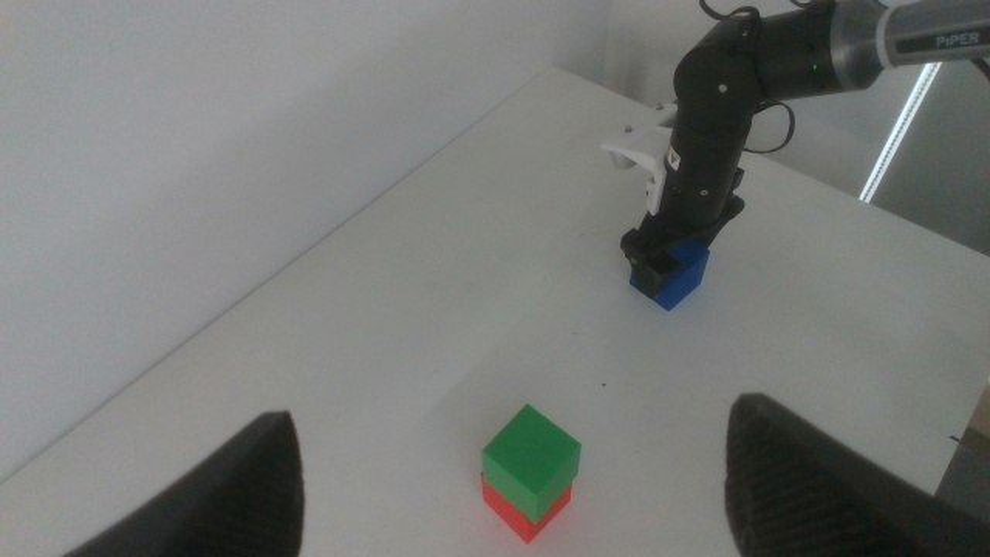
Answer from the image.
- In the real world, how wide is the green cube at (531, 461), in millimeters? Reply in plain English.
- Close to 62 mm.
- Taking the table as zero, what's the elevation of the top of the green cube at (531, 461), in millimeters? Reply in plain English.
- It reaches 111 mm.
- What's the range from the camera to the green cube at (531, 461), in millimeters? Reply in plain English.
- 477 mm from the camera.
